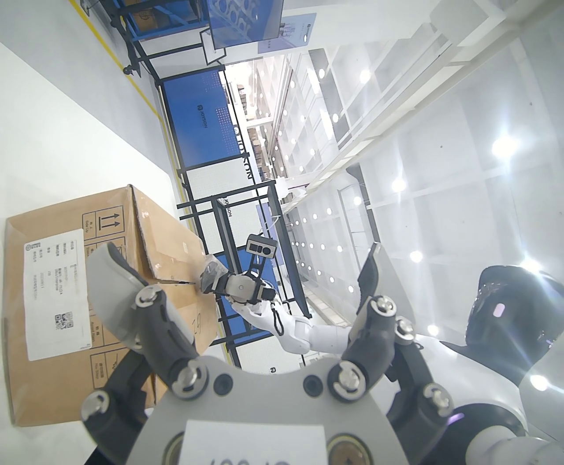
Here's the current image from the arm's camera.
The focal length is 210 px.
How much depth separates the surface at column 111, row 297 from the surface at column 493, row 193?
3.30m.
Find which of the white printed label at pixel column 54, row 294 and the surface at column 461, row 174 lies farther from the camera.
The surface at column 461, row 174.
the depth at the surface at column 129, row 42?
2.14m.
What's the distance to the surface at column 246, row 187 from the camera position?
1.17m.
